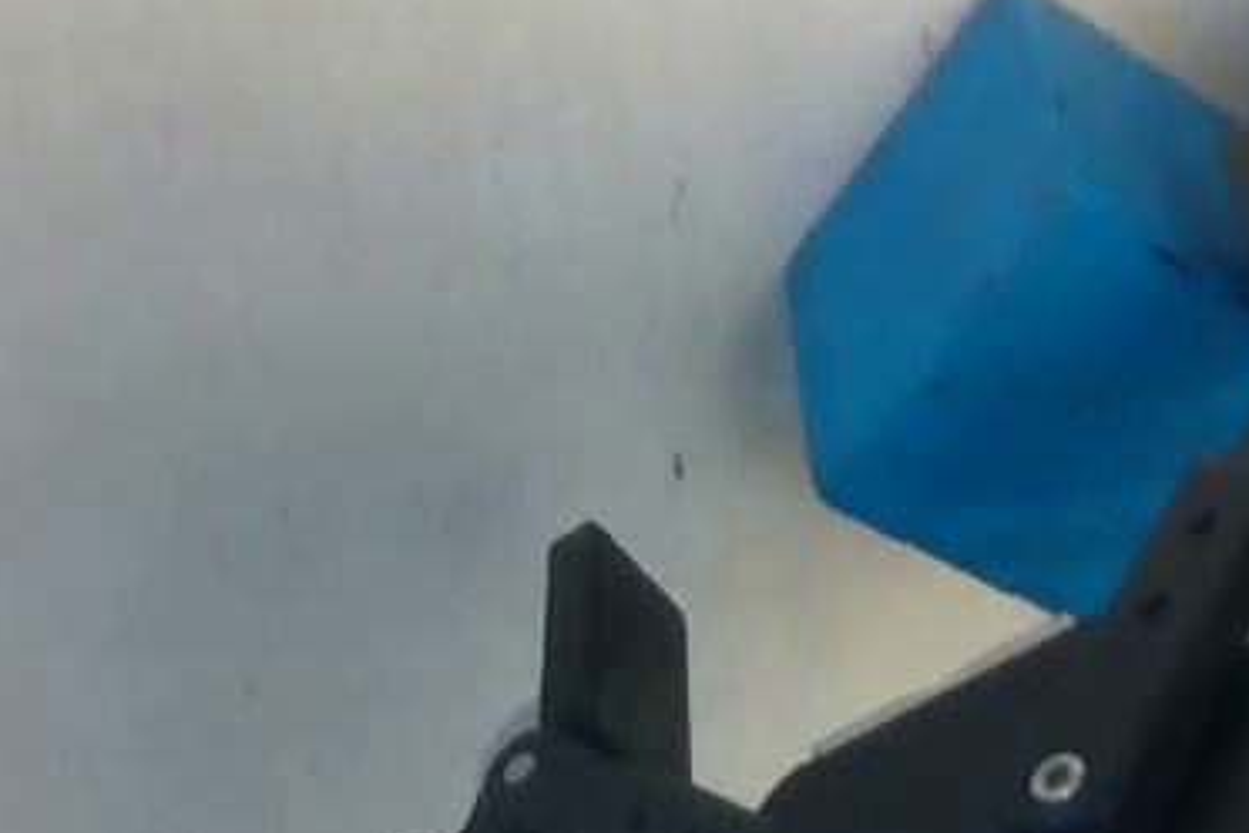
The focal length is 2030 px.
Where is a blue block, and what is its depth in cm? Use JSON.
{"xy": [1035, 314], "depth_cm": 22.3}
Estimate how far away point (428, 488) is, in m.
0.299
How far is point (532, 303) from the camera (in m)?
0.280
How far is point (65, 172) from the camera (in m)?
0.263
